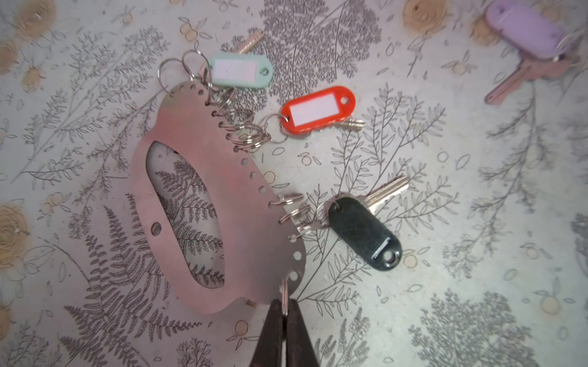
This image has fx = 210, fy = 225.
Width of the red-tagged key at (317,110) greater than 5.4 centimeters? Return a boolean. false
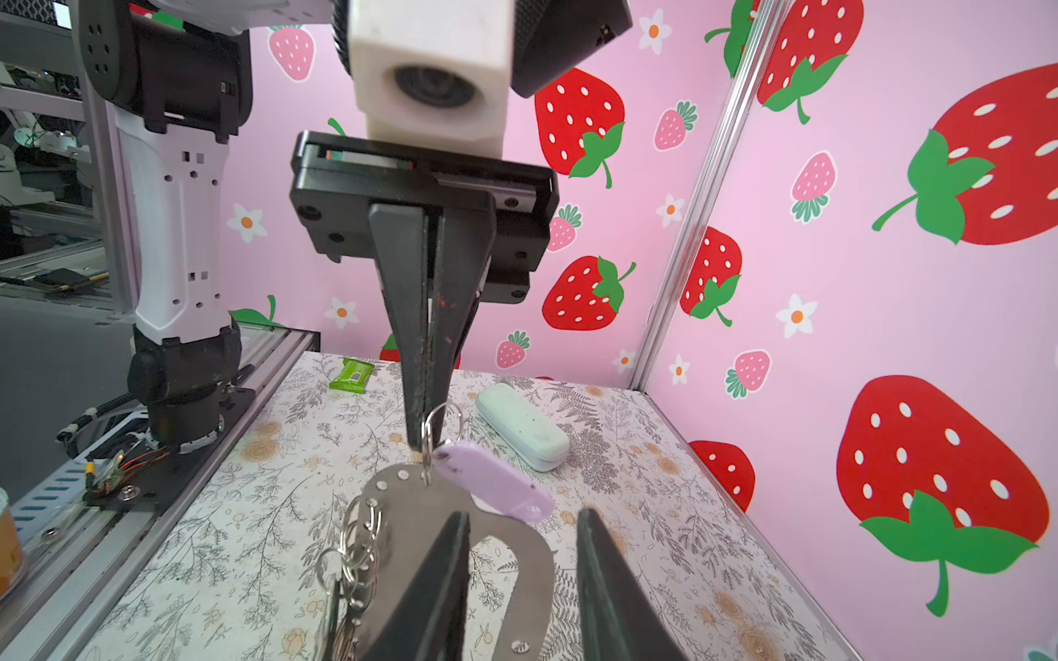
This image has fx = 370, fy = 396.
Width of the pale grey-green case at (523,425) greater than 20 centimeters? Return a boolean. false
